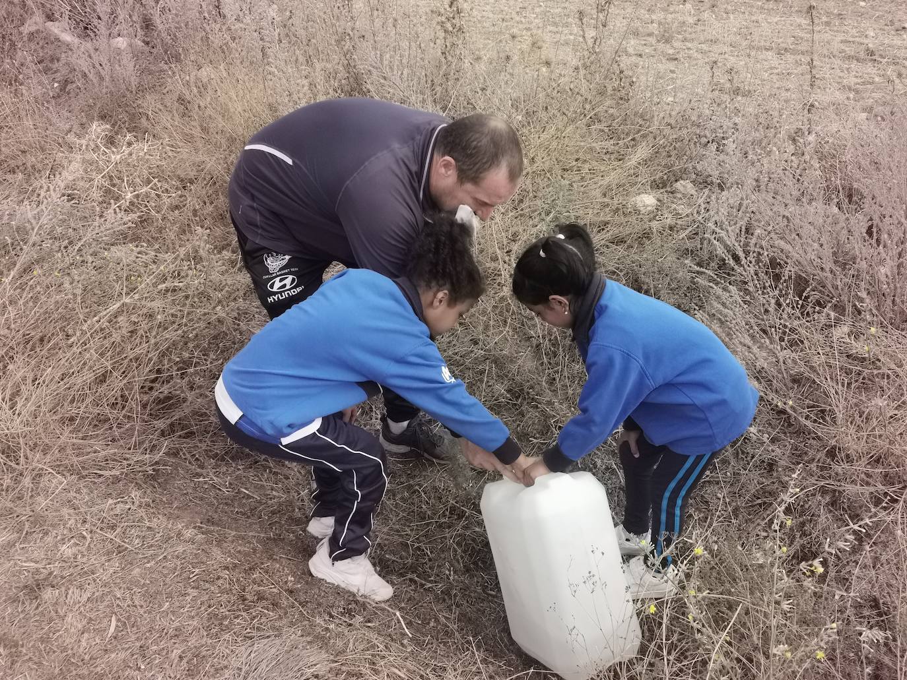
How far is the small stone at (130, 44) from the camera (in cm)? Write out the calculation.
Edge pixels: (110, 41), (145, 46)
Actual span ≈ 28.2 cm
Apparent span = √((145 - 110)² + (46 - 41)²) = 35 px
Focal length ≈ 630 px
Depth = focal length × actual span / apparent span = 630 × 28.2 / 35 = 507.6 cm
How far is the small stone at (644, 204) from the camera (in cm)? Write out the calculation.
Edge pixels: (631, 203), (658, 203)
Actual span ≈ 15.2 cm
Apparent span = 658 - 631 = 27 px
Depth = focal length × actual span / apparent span = 630 × 15.2 / 27 = 354.7 cm
